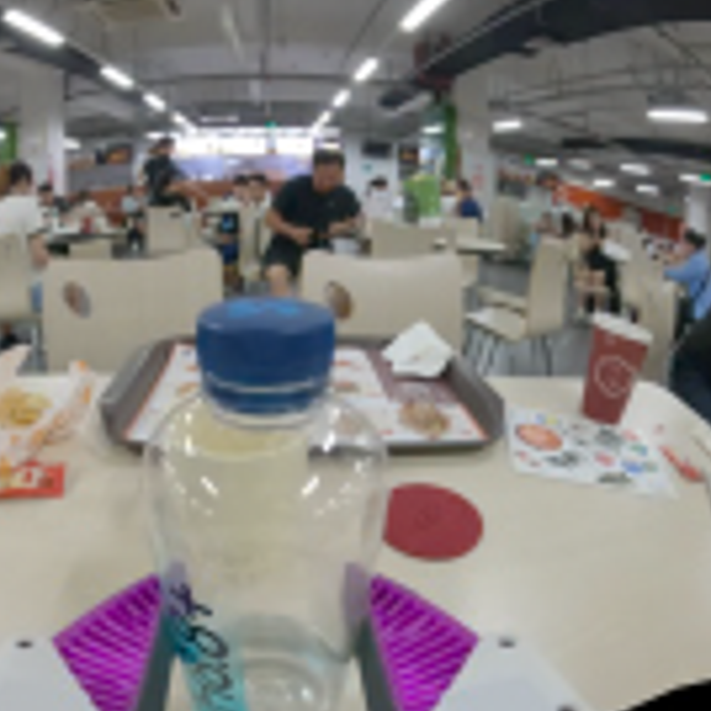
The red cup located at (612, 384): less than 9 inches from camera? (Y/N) N
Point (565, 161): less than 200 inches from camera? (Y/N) N
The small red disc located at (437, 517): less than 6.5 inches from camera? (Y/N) N
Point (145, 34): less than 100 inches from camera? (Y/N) N
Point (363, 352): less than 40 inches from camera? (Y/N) Y
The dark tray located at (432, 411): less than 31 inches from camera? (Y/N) Y
